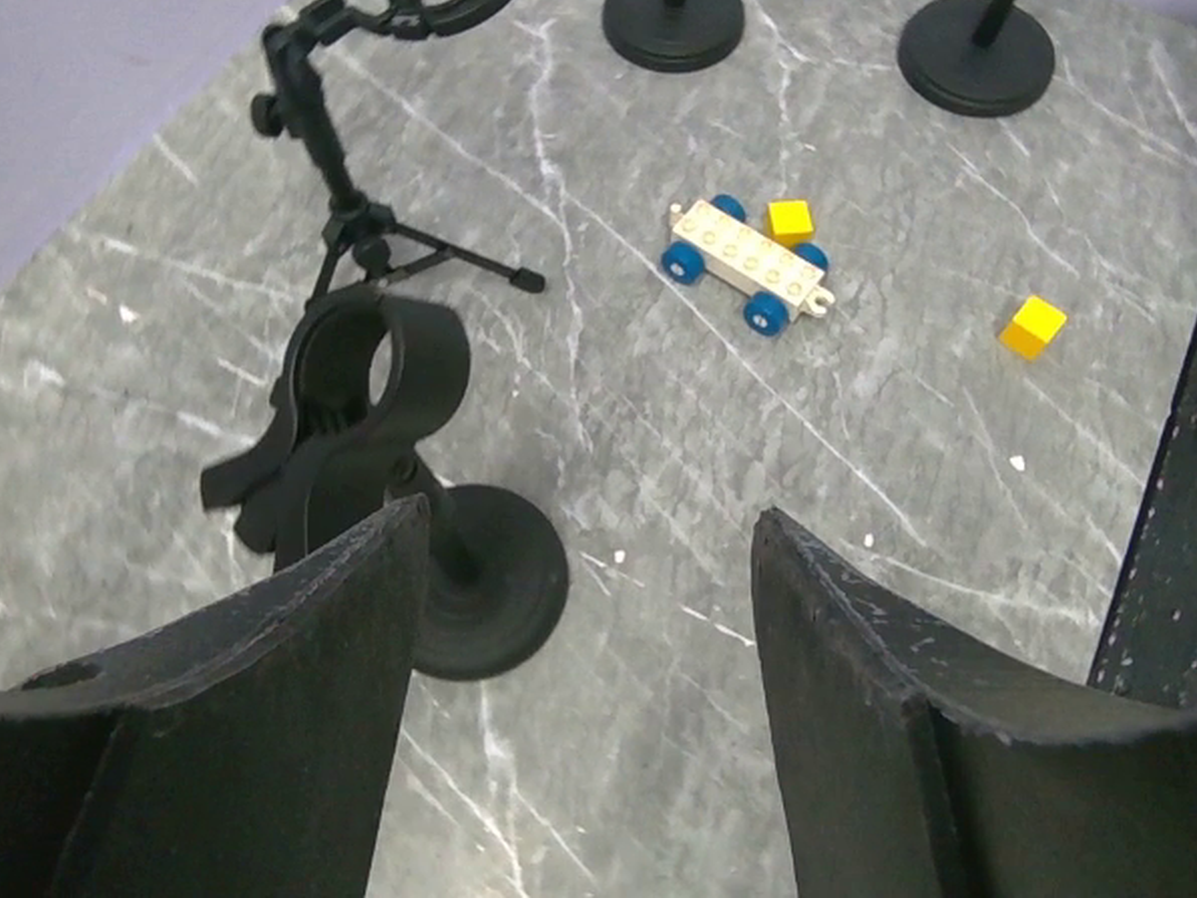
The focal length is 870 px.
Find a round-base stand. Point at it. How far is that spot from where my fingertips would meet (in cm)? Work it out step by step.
Where the fingertips would meet: pixel (588, 523), depth: about 14.9 cm
Round-base stand: pixel (985, 83), depth: about 62.7 cm
Ahead = object depth - fingertip depth = 62.7 - 14.9 = 47.8 cm
Right of the fingertips: about 26.8 cm
Down from the fingertips: about -26.3 cm
Total distance = sqrt(ahead^2 + right^2 + down^2) = sqrt(47.8^2 + 26.8^2 + (-26.3)^2) = 60.8 cm
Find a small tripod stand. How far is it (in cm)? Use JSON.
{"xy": [292, 113], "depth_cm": 41.8}
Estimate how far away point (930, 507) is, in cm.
50.6
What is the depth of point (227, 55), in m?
0.660
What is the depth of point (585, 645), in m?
0.473
